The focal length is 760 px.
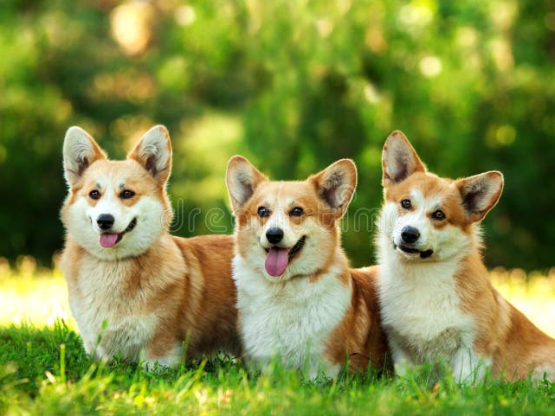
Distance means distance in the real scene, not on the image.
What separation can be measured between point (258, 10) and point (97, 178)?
6.14 m

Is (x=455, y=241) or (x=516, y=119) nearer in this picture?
(x=455, y=241)

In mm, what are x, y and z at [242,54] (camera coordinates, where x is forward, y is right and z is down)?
(11464, -536, -2318)

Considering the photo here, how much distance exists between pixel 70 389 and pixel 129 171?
1618mm

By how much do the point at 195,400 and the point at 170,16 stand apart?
42.3 ft

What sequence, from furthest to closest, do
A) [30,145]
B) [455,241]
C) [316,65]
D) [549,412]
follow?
[30,145] → [316,65] → [455,241] → [549,412]

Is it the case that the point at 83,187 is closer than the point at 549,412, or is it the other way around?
the point at 549,412

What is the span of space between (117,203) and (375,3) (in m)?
6.25

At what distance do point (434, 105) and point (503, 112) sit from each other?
1.88 m

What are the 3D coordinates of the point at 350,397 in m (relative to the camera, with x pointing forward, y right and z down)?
(4.10, 0.39, 1.03)

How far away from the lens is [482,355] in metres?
4.76

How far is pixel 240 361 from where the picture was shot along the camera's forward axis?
5.09 meters

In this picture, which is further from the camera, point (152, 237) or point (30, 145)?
point (30, 145)

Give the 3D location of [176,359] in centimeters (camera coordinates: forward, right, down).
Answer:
(480, -64, 96)

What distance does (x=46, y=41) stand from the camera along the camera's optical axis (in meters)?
13.1

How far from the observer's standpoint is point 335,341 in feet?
15.5

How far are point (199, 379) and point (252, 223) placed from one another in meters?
1.04

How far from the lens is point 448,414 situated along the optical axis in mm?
3683

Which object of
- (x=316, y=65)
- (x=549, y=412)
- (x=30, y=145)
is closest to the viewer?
(x=549, y=412)

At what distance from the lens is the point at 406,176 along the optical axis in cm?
529

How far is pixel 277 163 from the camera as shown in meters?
10.1

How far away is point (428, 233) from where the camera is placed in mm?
4799

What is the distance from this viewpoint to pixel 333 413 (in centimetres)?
371
